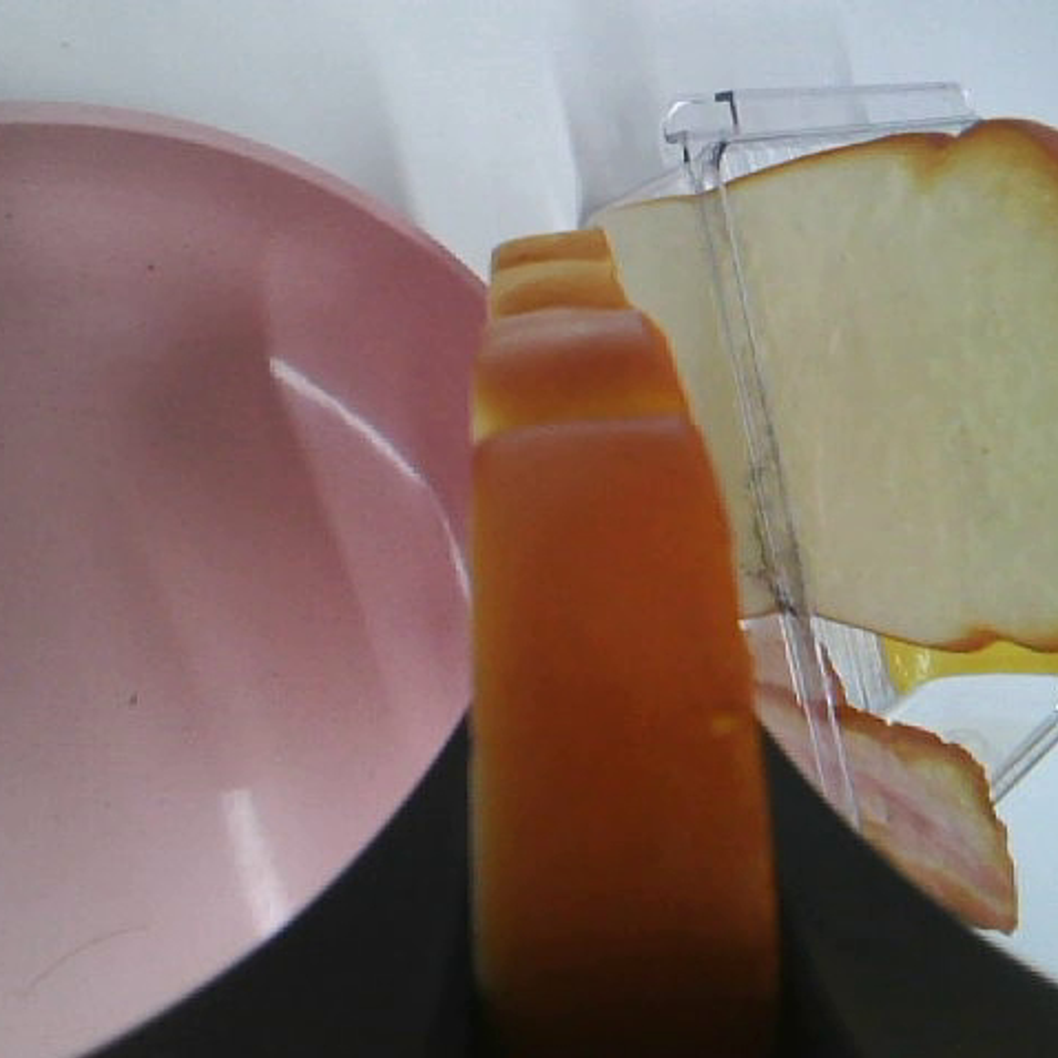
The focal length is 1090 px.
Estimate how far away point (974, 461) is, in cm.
20.4
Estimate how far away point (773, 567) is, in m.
0.253
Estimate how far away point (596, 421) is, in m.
0.081
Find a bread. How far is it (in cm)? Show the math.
Position in the image: (963, 319)
Opposite edges: (855, 146), (991, 639)
Size in pixels = sqrt((991 - 855)^2 + (639 - 146)^2) = 511 px
Actual size: about 9.8 cm
Depth = focal length * actual size / size in pixels = 1090 * 9.8 / 511 = 20.9 cm
